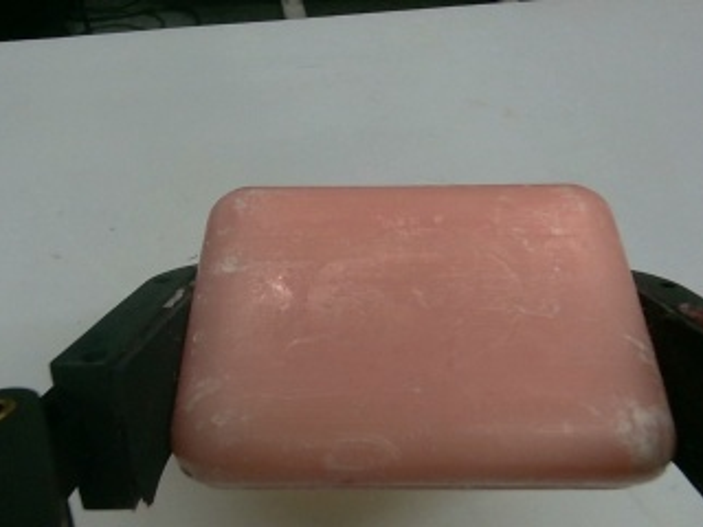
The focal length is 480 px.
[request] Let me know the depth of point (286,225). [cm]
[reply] 8.4 cm.
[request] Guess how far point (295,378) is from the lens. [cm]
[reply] 7.1 cm.
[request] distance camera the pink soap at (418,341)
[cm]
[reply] 7.3 cm.
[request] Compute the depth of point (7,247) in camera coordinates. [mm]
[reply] 219 mm.
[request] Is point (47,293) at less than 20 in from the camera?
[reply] Yes.
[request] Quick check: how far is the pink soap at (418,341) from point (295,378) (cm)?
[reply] 1.9 cm.
